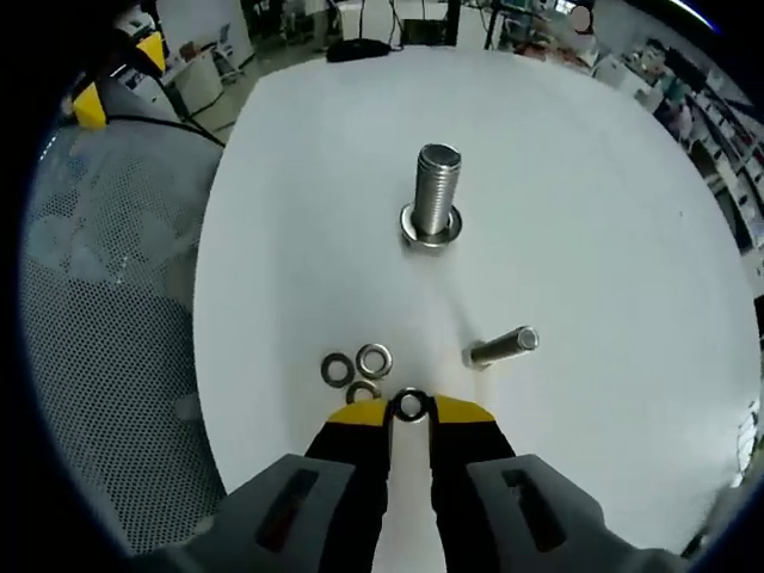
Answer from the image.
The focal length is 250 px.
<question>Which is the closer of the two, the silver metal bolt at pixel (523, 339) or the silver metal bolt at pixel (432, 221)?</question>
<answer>The silver metal bolt at pixel (523, 339).</answer>
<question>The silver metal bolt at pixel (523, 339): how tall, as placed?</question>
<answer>Roughly 0.061 m.</answer>
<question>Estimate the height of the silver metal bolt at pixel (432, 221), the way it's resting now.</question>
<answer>Roughly 0.067 m.</answer>
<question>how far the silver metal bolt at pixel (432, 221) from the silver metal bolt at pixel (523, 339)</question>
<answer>Roughly 0.079 m.</answer>
